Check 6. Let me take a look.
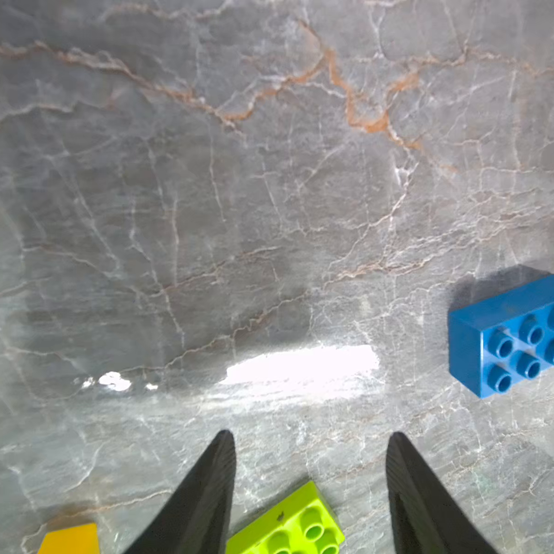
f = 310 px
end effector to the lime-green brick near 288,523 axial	0.9 cm
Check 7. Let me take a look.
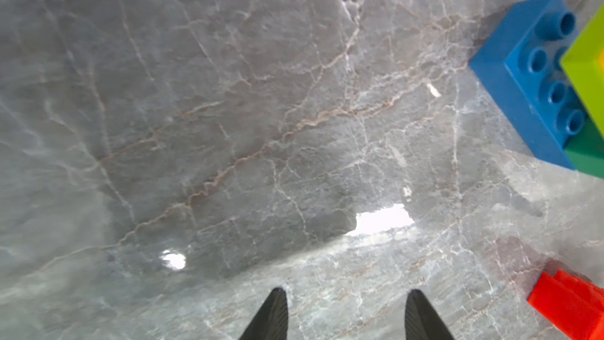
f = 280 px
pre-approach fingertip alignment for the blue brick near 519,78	Right by 6.5 cm and up by 6.1 cm
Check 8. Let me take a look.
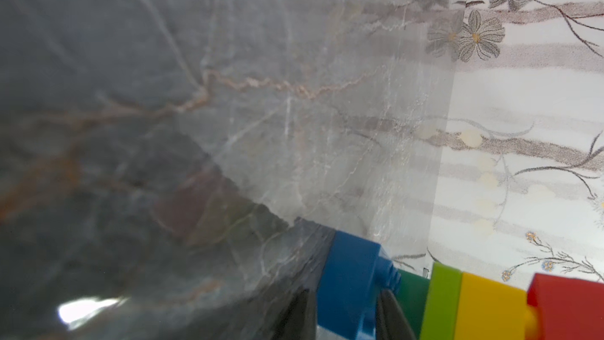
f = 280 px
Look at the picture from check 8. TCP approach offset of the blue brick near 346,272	1.3 cm
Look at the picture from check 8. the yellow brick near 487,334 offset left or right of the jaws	Right by 4.5 cm
